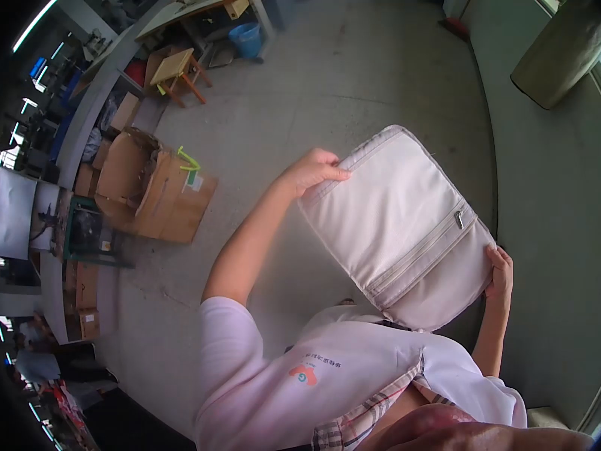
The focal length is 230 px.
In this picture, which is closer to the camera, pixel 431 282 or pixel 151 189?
pixel 431 282

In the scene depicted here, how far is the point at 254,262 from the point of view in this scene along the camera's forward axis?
0.328 meters

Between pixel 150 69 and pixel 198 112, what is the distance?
932mm

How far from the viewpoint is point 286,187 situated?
0.326 m

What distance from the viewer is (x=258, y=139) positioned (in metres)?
1.554

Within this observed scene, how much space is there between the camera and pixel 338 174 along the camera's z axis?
1.146 feet

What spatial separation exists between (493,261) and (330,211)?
328 millimetres

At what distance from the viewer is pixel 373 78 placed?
4.419 feet

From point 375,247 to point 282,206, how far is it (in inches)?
6.94

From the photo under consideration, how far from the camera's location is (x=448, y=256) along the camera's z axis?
1.188ft

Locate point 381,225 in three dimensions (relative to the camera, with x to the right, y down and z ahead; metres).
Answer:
(0.136, 0.001, 0.374)

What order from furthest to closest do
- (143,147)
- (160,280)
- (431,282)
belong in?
(160,280), (143,147), (431,282)

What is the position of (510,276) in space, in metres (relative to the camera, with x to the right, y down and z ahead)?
(0.381, 0.095, 0.282)

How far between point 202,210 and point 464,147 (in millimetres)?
1827

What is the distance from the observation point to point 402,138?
15.53 inches

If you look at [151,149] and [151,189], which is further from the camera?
[151,149]

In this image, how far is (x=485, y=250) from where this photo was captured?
1.090 feet

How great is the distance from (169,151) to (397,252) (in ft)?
3.767

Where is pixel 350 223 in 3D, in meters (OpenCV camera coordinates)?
(0.082, -0.004, 0.373)

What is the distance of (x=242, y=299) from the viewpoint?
1.082ft

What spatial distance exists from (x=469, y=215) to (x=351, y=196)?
250 millimetres

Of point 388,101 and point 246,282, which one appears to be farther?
point 388,101

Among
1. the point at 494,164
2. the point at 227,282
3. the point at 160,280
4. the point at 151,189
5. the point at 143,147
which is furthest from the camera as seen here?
the point at 160,280
